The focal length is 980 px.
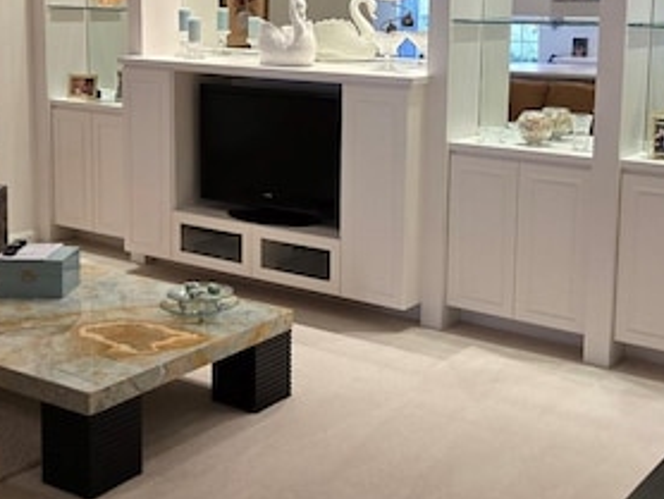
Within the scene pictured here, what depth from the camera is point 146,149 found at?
533 centimetres

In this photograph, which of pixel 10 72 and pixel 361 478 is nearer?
pixel 361 478

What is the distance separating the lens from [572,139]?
440 centimetres

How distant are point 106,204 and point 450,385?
8.77ft

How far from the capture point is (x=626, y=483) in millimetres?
3282

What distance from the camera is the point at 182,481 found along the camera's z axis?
3.26m

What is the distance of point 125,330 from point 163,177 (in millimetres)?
1914

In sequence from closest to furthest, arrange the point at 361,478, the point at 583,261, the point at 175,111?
the point at 361,478 → the point at 583,261 → the point at 175,111

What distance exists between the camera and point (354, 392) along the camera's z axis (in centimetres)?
394

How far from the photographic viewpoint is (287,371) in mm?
3871

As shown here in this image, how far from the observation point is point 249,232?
5.05 meters

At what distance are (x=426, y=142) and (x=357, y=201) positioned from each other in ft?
1.45

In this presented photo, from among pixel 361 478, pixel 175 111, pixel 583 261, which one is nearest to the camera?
pixel 361 478

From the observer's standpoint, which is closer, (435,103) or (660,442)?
(660,442)

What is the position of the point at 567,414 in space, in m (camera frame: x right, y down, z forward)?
(0.88, 0.61, 3.78)

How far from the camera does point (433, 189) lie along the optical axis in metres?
4.52

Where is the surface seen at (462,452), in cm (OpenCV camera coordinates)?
(45, 68, 348)

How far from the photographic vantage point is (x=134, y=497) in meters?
3.16

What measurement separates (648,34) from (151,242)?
2.85 meters

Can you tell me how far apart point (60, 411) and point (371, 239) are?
188 centimetres

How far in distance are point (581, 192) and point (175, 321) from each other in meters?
1.77

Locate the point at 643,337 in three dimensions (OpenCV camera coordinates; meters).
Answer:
(1.29, 0.36, 4.13)

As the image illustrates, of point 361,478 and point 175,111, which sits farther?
point 175,111
